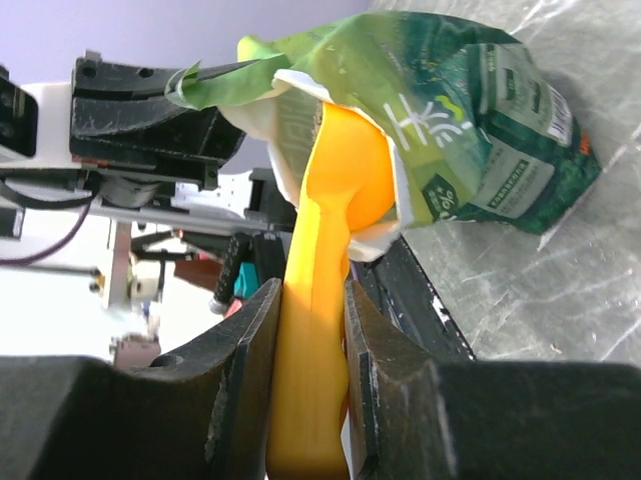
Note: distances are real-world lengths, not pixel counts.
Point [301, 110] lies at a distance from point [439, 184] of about 9 cm.
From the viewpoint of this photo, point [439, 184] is 21 cm away.
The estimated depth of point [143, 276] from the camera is 270 cm.
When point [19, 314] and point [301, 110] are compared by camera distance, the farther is point [19, 314].
